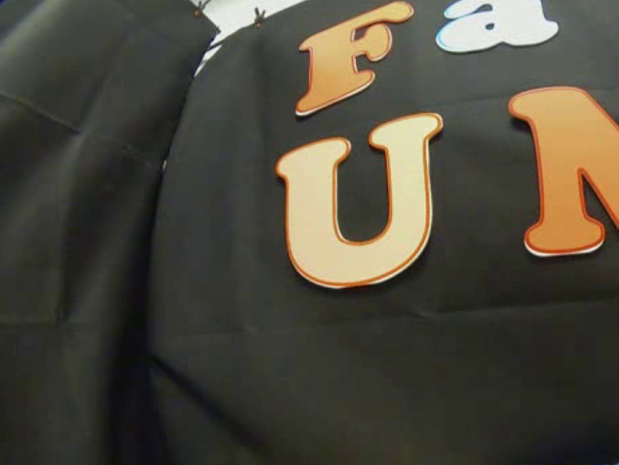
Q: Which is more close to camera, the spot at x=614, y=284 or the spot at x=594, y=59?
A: spot at x=614, y=284
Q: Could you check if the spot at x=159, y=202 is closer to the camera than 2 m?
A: Yes.
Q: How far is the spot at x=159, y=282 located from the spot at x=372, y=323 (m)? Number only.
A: 0.466
